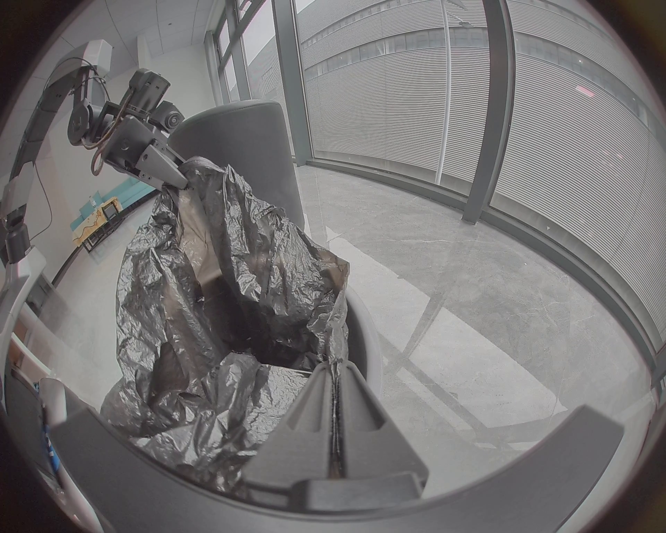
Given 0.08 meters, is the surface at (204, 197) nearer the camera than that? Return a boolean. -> false
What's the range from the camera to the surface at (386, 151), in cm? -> approx. 91.6 centimeters
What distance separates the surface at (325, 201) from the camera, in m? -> approx. 0.873 meters
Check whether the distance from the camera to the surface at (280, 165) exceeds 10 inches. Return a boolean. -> true
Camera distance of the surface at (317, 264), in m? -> approx. 0.125 meters
